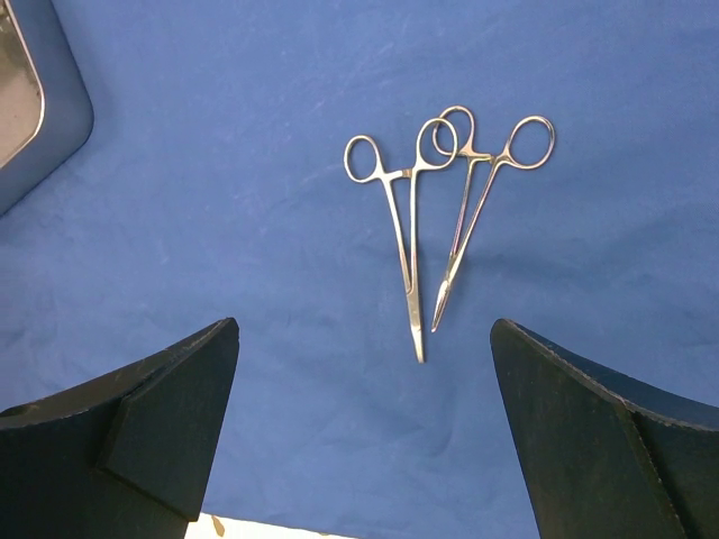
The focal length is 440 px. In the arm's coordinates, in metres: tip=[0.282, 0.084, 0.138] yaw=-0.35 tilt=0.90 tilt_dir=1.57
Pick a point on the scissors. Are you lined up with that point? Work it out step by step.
Scissors: pixel (410, 274)
Where the gripper would land, going straight down: (447, 298)
Gap right in the picture ~ -0.022 m
Gap up in the picture ~ 0.013 m
Picture right, in the arm's axes = (cos(yaw), sin(yaw)) = (cos(-0.35), sin(-0.35)) = (0.939, -0.343)
Picture up, in the arm's axes = (-sin(yaw), cos(yaw)) = (0.343, 0.939)
Move = gap right * picture right + gap up * picture up = -0.022 * (0.939, -0.343) + 0.013 * (0.343, 0.939) = (-0.016, 0.020) m
Goal = tip + move = (0.282, 0.084) + (-0.016, 0.020) = (0.266, 0.104) m
Distance to move = sqrt((-0.016)**2 + 0.020**2) = 0.026 m
Lined up (within 0.02 m)? 0.026 >= 0.02, so no
